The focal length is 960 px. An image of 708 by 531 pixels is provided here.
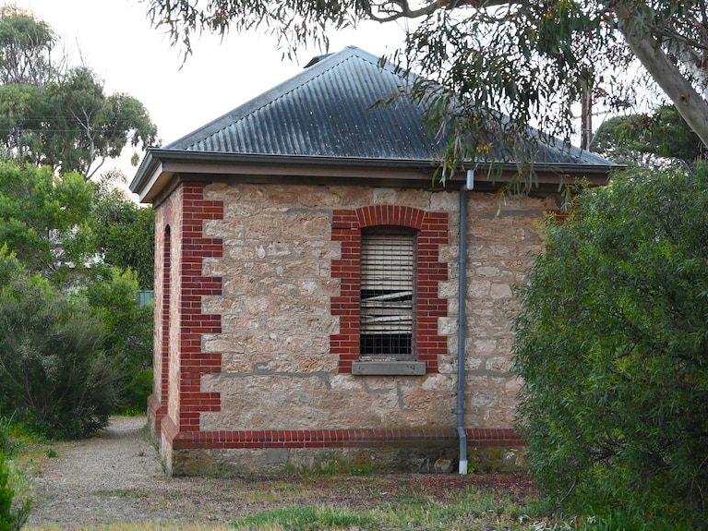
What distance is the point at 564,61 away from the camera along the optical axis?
865cm

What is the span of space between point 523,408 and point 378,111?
5170mm

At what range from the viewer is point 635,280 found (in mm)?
6754

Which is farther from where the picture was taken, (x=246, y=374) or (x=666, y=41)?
(x=246, y=374)

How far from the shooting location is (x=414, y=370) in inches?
440

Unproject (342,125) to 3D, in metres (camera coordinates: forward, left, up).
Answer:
(11.72, 0.13, 1.70)

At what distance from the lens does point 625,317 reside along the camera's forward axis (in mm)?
6876

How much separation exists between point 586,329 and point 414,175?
13.9 ft

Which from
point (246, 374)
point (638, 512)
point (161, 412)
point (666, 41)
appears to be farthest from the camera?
point (161, 412)

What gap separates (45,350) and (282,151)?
5.65m

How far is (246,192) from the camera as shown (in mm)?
10987

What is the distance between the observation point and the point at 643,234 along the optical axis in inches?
272

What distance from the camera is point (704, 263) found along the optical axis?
6.46 metres

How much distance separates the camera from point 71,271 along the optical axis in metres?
19.5

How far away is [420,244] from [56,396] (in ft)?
21.7

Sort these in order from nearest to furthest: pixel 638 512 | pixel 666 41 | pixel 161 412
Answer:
pixel 638 512
pixel 666 41
pixel 161 412

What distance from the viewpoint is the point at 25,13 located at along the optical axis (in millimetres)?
42108

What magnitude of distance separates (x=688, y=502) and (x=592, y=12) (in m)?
3.94

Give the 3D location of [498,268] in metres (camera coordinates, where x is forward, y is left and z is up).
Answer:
(11.45, -1.71, -0.03)

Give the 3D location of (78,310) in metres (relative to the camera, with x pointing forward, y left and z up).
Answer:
(15.64, 4.44, -0.73)

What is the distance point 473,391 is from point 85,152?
3264cm

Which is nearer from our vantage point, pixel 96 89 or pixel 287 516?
pixel 287 516

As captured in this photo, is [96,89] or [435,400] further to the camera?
[96,89]
